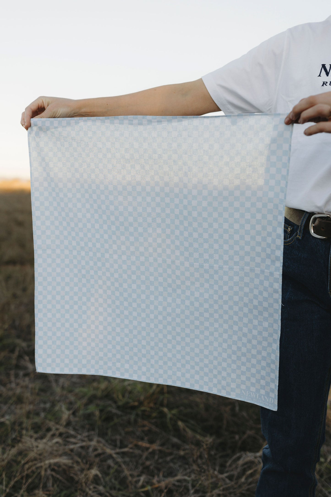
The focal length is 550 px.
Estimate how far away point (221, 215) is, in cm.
108.2
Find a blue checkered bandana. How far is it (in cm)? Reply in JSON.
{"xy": [161, 249], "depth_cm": 113.4}
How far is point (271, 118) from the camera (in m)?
1.03
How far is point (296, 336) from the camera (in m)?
1.11
